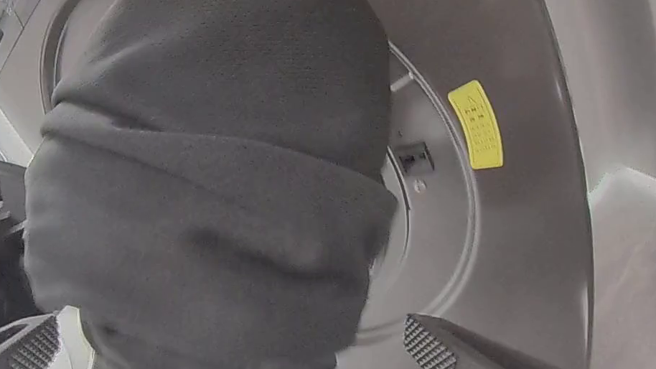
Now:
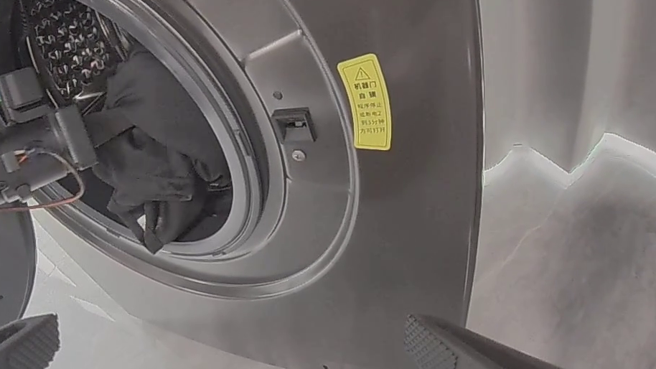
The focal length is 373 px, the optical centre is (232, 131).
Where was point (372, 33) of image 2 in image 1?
[472, 63]
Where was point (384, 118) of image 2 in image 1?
[494, 136]
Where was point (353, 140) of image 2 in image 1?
[469, 162]
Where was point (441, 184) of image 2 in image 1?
[552, 188]
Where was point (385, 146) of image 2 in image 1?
[497, 162]
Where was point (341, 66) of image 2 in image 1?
[451, 96]
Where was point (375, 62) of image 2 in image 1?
[479, 87]
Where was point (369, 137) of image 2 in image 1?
[483, 156]
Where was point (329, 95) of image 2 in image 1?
[442, 124]
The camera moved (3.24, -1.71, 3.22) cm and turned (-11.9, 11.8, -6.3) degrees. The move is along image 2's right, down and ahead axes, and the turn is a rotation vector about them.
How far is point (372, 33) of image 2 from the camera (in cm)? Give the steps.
In image 1: (472, 63)
Lens distortion: too large to triangulate
Estimated depth: about 15.0 cm
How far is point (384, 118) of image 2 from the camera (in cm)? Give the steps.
In image 1: (494, 136)
Lens distortion: too large to triangulate
Estimated depth: about 17.4 cm
